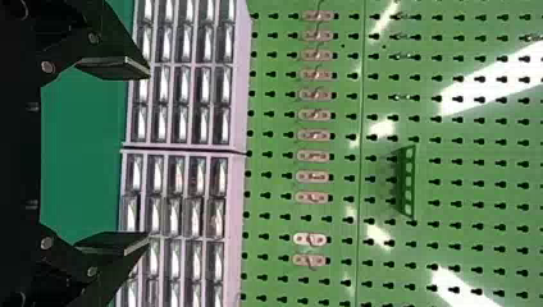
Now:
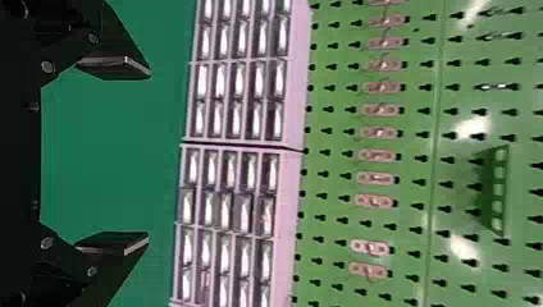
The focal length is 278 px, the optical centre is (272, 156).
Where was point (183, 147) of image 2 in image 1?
[124, 153]
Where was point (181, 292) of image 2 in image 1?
[126, 305]
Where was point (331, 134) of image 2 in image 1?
[272, 138]
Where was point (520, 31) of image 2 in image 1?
[419, 53]
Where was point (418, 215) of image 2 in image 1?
[349, 207]
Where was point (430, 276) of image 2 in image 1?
[360, 259]
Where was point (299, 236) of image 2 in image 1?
[245, 235]
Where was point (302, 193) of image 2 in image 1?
[247, 194]
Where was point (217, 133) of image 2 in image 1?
[161, 138]
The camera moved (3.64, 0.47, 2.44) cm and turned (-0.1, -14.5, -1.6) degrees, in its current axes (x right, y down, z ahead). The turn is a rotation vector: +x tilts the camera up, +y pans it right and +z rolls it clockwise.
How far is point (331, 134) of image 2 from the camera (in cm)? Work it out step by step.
Same point in image 1: (272, 138)
Lens distortion: small
Corrected for the turn = (272, 138) rotated by (0.1, 14.5, 1.6) degrees = (344, 138)
Parallax in x = 344 − 331 = 13 px
Pixels from centre = 344 − 272 = 72 px
Depth = (focal length × move right − pixels from centre × move ahead) ÷ parallax = (278 × 3.64 − 72 × 2.44) ÷ 13 = (1011.92 − 175.68) ÷ 13 = 836.24 ÷ 13 = 64.3 cm
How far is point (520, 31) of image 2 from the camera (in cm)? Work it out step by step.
Same point in image 1: (419, 53)
Lens distortion: small
Corrected for the turn = (419, 53) rotated by (0.1, 14.5, 1.6) degrees = (529, 38)
Parallax in x = 529 − 520 = 9 px, too small to triangulate
Estimated depth ≈ 52.5 cm
